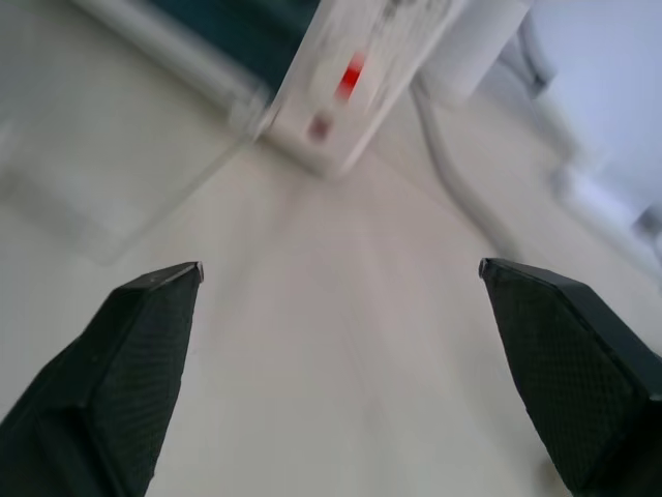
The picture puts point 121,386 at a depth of 62 millimeters.
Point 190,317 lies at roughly 99 millimeters from the camera.
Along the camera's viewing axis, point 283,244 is 256 millimeters out.
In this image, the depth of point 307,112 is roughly 251 millimeters.
